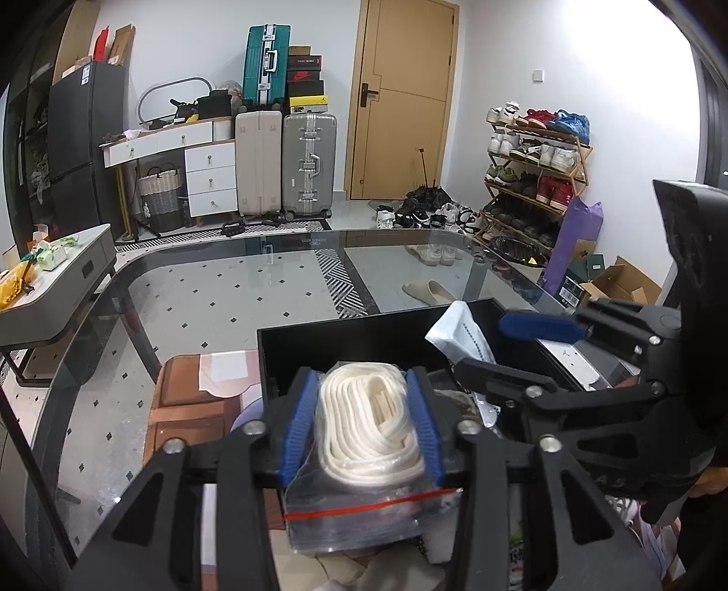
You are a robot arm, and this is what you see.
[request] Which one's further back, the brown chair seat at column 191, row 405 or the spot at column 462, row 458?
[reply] brown chair seat at column 191, row 405
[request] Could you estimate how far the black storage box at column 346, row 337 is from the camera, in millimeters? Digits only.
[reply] 174
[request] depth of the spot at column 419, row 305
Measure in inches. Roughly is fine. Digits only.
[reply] 14
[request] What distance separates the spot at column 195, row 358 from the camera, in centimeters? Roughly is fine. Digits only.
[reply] 22
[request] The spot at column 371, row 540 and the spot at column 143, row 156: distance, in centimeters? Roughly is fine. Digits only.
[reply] 209
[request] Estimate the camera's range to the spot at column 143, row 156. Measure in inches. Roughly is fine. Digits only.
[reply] 47
